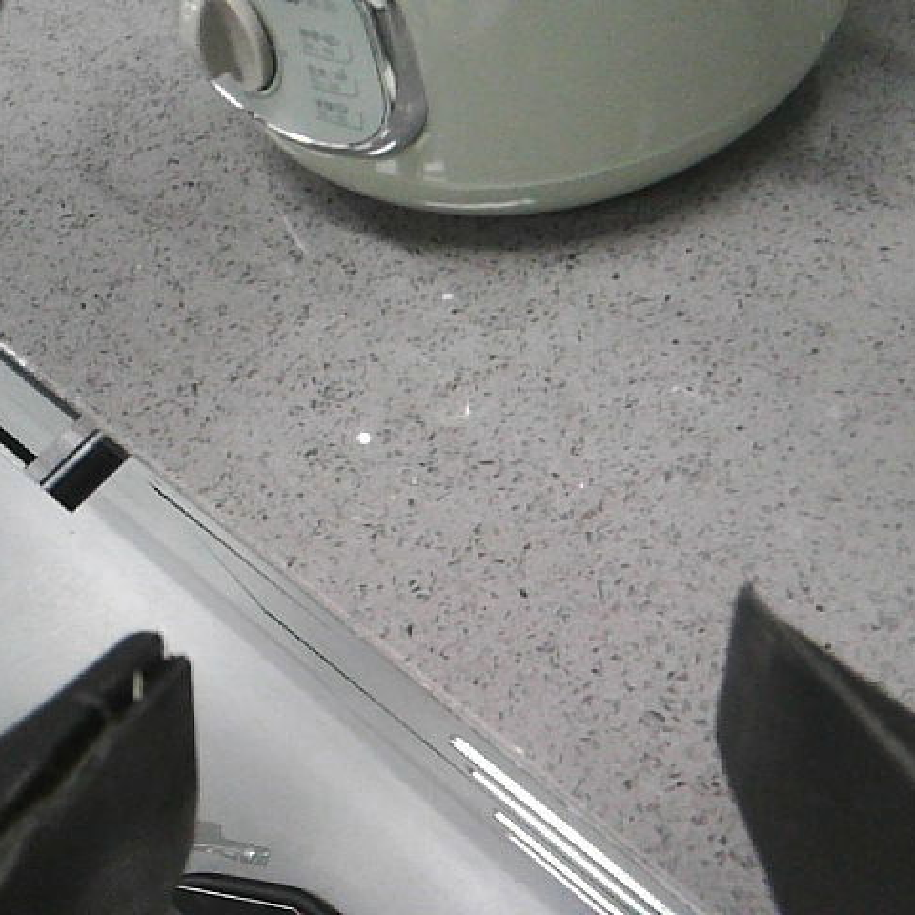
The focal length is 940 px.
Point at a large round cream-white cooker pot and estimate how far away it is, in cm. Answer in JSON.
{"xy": [458, 105], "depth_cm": 28.8}
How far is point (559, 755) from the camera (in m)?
0.25
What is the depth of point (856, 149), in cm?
34.4
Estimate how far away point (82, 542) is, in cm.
122.4
